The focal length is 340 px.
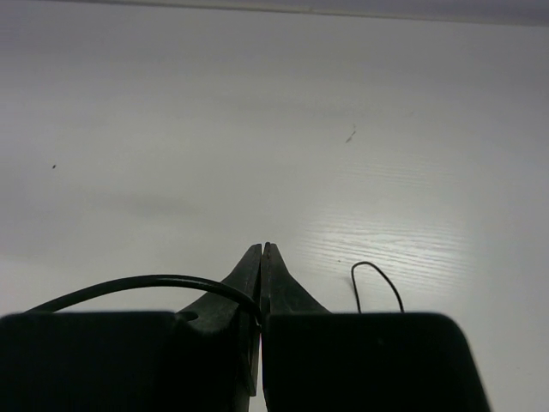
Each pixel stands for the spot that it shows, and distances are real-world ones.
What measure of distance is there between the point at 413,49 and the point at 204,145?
0.293m

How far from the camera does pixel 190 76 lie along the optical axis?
45.3 centimetres

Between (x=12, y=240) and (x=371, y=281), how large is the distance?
0.419 metres

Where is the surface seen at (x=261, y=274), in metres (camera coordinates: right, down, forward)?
(-0.005, 0.021, 0.108)

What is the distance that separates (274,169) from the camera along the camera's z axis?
39.5 cm

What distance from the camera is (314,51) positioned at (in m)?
0.444

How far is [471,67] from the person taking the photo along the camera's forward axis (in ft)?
1.353

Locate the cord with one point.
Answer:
(154,276)

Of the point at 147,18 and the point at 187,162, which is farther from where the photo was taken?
the point at 147,18

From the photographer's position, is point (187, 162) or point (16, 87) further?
point (16, 87)

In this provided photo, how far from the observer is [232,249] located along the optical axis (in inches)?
14.58

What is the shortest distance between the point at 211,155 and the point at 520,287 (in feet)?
1.168

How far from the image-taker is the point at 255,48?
0.457 meters

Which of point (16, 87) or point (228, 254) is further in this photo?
point (16, 87)

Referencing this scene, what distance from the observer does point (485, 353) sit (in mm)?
313

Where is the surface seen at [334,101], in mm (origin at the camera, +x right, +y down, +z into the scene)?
(71, -131, 417)

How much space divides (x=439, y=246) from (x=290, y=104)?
0.238 metres

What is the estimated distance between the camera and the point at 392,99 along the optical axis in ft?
1.341
